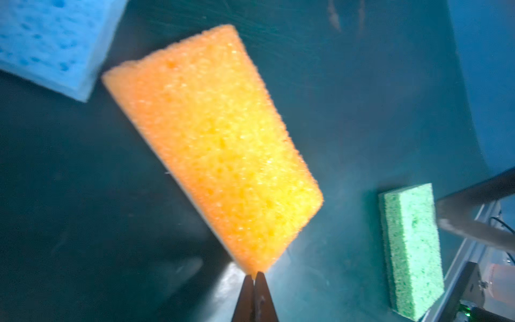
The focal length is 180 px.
Towing the green sponge seen at (406, 206) and the blue sponge seen at (56, 35) away from the lens together, is the green sponge seen at (406, 206) the trailing one?
no
Ranked by vertical place in the image, with rank 1 nearest the top edge, which of the blue sponge seen at (56, 35) or the green sponge seen at (406, 206) has the higher-numbered rank?
the green sponge
Would choosing the green sponge seen at (406, 206) be an error if the request was for whichever of the green sponge seen at (406, 206) and the orange sponge seen at (192, 95) is further right in the image?
no
Sweeping upward from the bottom border of the picture, would the orange sponge seen at (192, 95) be reached before the blue sponge seen at (56, 35)?
yes
For someone opposite the camera, to bring the orange sponge seen at (192, 95) closer to the green sponge seen at (406, 206), should I say move it to your right or left?
left
Does the green sponge seen at (406, 206) fail to be farther from the camera than the orange sponge seen at (192, 95)?
no
